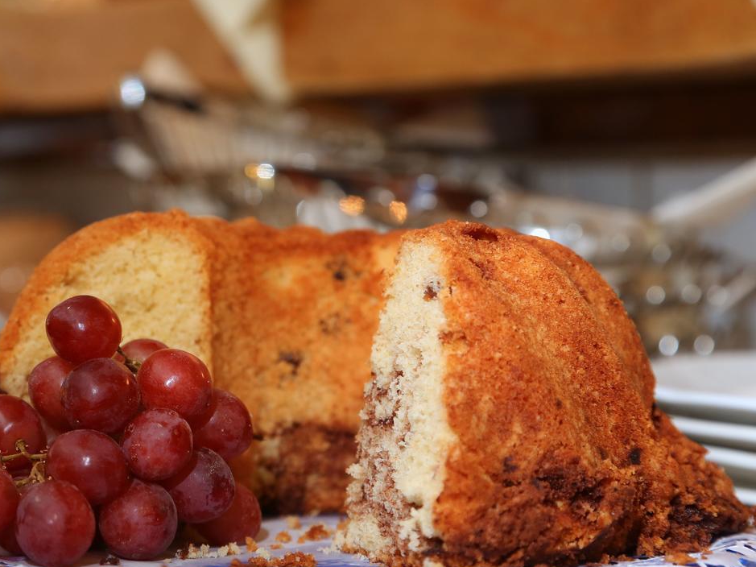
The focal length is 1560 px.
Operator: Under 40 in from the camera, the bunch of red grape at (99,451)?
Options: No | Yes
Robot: Yes
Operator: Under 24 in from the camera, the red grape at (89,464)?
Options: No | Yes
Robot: Yes
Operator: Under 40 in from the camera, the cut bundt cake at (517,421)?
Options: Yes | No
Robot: Yes
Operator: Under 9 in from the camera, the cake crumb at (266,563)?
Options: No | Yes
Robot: No
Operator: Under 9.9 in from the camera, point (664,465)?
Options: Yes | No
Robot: No
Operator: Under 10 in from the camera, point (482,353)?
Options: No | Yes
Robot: No
